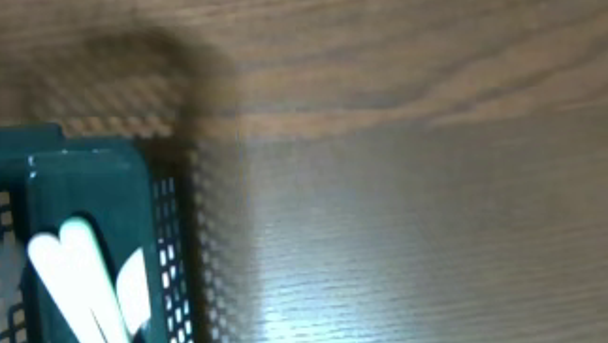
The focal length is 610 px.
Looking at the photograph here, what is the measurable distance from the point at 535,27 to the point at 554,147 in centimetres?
7.2

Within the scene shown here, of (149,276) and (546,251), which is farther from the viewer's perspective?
(546,251)

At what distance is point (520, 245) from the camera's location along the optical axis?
36.0cm

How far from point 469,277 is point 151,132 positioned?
21.6cm

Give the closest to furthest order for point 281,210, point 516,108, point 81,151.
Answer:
point 81,151 → point 516,108 → point 281,210

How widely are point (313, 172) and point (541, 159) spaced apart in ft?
0.45

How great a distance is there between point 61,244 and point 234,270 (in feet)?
0.35

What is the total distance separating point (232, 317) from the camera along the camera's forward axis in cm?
39.1

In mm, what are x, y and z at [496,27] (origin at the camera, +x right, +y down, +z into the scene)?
(113, -85, 353)

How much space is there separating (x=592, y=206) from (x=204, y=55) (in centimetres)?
25.1

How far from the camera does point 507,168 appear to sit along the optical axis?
35.8 cm

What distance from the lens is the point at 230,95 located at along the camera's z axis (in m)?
0.38

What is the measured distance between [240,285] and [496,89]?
19.8 cm

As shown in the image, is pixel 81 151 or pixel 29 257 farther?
pixel 29 257

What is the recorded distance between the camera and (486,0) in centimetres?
35.3

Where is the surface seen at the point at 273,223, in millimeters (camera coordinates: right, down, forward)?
(-18, 32, 382)

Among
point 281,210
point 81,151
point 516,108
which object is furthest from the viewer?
point 281,210

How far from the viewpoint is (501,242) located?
36.2 centimetres

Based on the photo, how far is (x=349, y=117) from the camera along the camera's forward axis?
37.0 cm

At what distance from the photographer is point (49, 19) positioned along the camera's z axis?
1.293ft

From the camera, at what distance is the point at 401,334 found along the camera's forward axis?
37.5cm

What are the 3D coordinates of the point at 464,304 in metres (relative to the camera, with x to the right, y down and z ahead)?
(0.099, 0.082, 0.368)

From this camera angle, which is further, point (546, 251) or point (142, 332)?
point (142, 332)
